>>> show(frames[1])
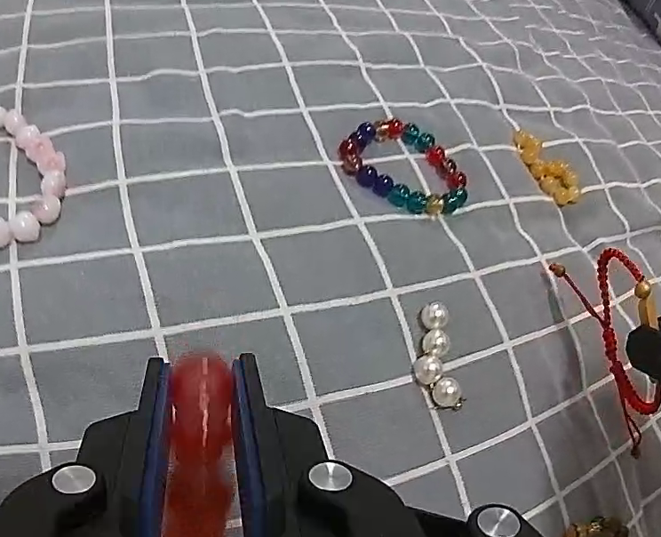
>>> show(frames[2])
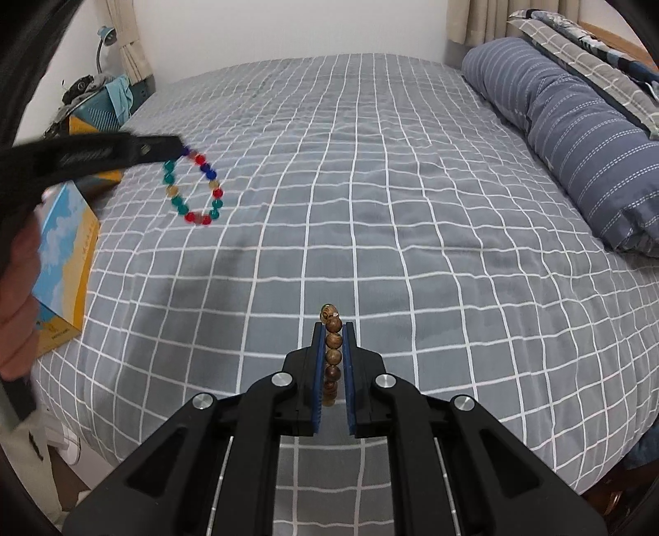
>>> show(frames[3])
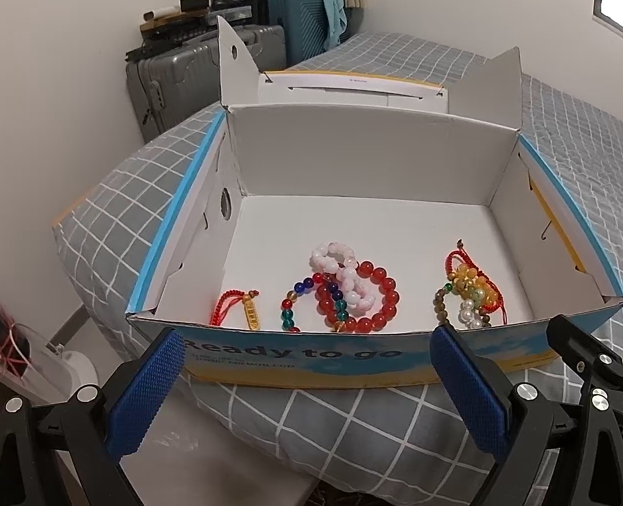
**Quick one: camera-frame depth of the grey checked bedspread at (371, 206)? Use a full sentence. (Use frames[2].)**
The image puts the grey checked bedspread at (371, 206) at a depth of 29.5 centimeters.

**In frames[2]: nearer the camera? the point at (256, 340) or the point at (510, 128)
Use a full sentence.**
Between the point at (256, 340) and the point at (510, 128), the one more in the foreground is the point at (256, 340).

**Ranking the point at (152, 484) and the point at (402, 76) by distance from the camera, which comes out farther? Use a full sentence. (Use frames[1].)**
Between the point at (402, 76) and the point at (152, 484), the one that lies farther from the camera is the point at (402, 76).

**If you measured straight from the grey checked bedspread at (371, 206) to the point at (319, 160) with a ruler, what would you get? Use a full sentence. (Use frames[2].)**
A straight line from the grey checked bedspread at (371, 206) to the point at (319, 160) would be 14.1 centimeters long.

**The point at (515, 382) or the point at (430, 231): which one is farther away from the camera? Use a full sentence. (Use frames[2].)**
Out of the point at (515, 382) and the point at (430, 231), the one further from the camera is the point at (430, 231).

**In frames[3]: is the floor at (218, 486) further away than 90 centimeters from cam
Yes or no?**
no

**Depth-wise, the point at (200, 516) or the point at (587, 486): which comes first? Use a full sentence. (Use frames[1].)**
Between the point at (200, 516) and the point at (587, 486), the one closer to the camera is the point at (200, 516).

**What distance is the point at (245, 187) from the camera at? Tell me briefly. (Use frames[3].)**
The point at (245, 187) sits 35.5 centimeters from the camera.

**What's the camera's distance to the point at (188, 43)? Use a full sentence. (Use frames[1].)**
The point at (188, 43) has a depth from the camera of 28.9 centimeters.

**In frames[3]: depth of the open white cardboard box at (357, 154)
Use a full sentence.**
The scene depth at the open white cardboard box at (357, 154) is 31.8 centimeters.

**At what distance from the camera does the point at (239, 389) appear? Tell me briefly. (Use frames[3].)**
The scene depth at the point at (239, 389) is 23.8 centimeters.

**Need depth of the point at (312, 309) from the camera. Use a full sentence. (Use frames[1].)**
From the lens, the point at (312, 309) is about 22.0 centimeters away.

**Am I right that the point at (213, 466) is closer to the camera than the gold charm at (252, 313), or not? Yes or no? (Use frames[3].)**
no

